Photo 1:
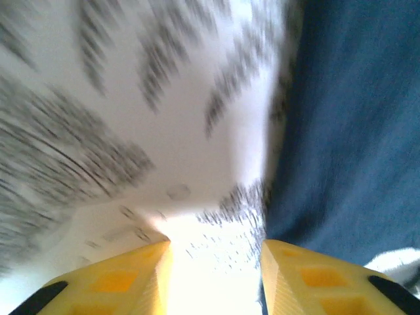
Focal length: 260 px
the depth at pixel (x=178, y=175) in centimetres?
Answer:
7.6 cm
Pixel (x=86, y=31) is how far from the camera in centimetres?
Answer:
4.8 cm
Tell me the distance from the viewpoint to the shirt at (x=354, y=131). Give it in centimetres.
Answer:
9.0 cm
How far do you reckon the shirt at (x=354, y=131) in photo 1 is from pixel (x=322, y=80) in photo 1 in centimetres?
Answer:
2.8 cm
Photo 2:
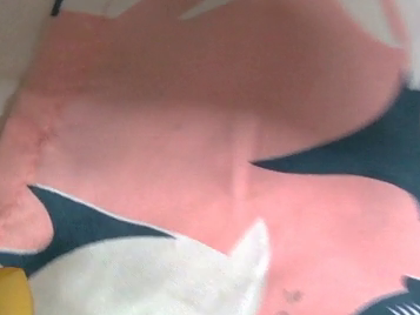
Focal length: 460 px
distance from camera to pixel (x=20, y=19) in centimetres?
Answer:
12.3 cm
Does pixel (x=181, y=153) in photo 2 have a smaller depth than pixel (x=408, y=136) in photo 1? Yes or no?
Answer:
no
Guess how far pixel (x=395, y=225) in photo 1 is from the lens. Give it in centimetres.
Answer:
15.7 cm
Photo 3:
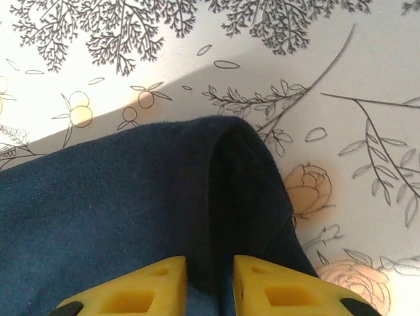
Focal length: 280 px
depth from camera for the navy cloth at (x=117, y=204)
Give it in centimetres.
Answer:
10.6 cm
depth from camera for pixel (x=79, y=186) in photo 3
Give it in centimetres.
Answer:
10.9 cm
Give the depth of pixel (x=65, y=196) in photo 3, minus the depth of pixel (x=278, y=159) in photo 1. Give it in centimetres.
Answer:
2.0 cm
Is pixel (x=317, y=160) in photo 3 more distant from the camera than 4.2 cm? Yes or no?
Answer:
yes
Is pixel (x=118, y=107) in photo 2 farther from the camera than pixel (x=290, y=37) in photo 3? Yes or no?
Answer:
yes
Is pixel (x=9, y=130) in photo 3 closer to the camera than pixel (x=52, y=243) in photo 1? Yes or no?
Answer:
no
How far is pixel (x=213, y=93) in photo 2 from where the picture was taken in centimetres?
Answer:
13.8 cm
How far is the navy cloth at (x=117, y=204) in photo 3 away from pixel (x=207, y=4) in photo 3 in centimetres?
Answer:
7.9 cm
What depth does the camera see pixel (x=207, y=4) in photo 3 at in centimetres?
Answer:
9.8 cm
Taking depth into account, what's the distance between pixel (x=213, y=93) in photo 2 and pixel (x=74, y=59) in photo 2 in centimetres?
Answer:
4.1 cm
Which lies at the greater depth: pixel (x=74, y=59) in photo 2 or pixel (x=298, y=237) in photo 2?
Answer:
pixel (x=298, y=237) in photo 2
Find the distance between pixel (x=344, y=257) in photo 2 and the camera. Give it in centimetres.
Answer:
15.5 cm
